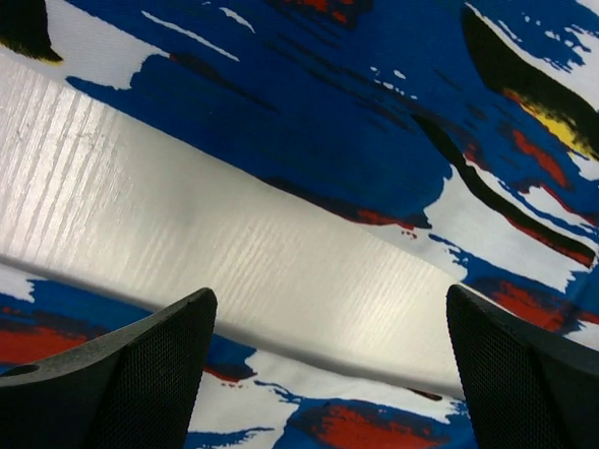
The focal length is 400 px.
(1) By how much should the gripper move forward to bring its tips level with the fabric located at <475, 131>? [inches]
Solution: Estimated 3.5 in.
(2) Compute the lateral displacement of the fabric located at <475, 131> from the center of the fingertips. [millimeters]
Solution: For the fabric located at <475, 131>: 74 mm to the right.
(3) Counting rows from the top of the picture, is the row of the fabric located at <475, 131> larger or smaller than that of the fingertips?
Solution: The row number is smaller for the fabric located at <475, 131>.
